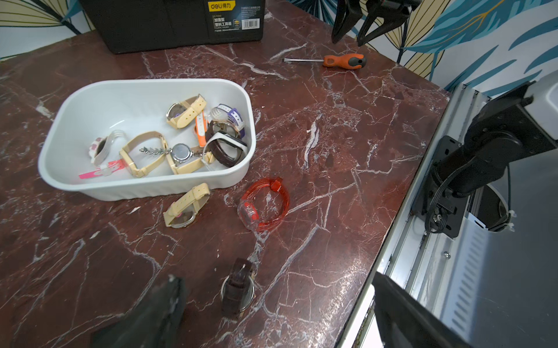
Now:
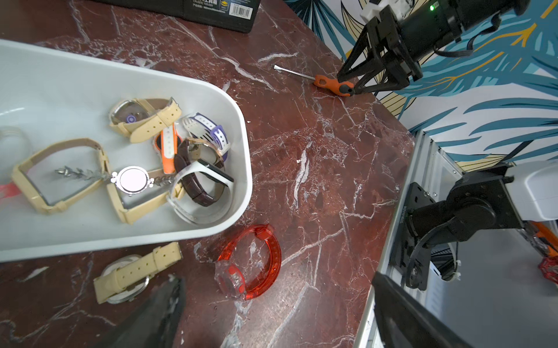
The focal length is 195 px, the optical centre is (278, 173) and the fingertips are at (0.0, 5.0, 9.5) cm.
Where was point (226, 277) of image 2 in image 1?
[243, 210]
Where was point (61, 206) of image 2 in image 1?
[144, 170]
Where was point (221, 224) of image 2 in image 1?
[232, 168]
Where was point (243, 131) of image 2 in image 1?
[248, 107]
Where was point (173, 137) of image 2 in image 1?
[203, 121]
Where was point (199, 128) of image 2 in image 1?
[223, 115]
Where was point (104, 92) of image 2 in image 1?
[161, 101]
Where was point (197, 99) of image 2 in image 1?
[218, 93]
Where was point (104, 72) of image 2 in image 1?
[158, 87]
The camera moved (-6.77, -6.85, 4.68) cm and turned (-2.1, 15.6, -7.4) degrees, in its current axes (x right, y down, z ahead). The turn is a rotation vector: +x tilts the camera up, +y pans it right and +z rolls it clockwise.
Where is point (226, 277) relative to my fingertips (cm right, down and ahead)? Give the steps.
Same point in image 1: (243, 210)
Lens distortion: small
Without the rotation = (243, 210) rotated by (2.1, -15.6, 7.4) degrees = (180, 197)
Disparity in y = 197 - 277 = -80 px
Pixels from centre = 197 - 173 = 24 px
Depth = (focal length × move down - pixels from centre × move ahead) / disparity = (195 × (-6.85) - 24 × 4.68) / (-80) = (-1335.75 - 112.32) / (-80) = -1448.07 / (-80) = 18.1 cm
Right of the camera ≈ -4.8 cm
Down from the camera ≈ 9.1 cm
Offset = (right, down, depth) - fingertips = (-4.8, 9.1, 18.1) - (0.0, 5.0, 9.5) = (-4.8, 4.1, 8.6) cm
Would the fingertips close on that exact spot? no
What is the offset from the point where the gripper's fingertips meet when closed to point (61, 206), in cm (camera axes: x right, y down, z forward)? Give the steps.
Same point in image 1: (144, 170)
Lens distortion: small
Without the rotation = (144, 170) rotated by (2.1, -15.6, 7.4) degrees = (47, 135)
Disparity in y = 135 - 206 = -71 px
Pixels from centre = 135 - 173 = -38 px
Depth = (focal length × move down - pixels from centre × move ahead) / disparity = (195 × (-6.85) - (-38) × 4.68) / (-71) = (-1335.75 - (-177.84)) / (-71) = -1157.91 / (-71) = 16.3 cm
Right of the camera ≈ -18.2 cm
Down from the camera ≈ 2.6 cm
Offset = (right, down, depth) - fingertips = (-18.2, 2.6, 16.3) - (0.0, 5.0, 9.5) = (-18.2, -2.4, 6.8) cm
Would the fingertips close on that exact spot? no
